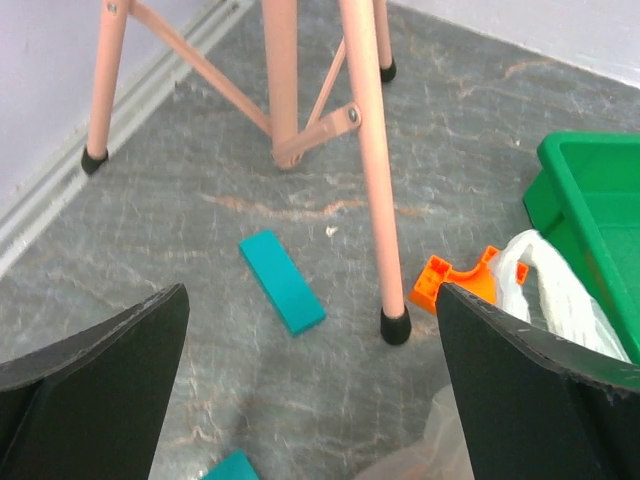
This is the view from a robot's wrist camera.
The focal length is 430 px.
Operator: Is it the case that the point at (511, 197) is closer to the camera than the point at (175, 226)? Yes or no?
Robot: no
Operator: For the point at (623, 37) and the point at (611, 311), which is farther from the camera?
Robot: the point at (623, 37)
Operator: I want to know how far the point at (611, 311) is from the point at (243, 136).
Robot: roughly 293 millimeters
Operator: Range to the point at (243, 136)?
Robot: roughly 366 millimeters
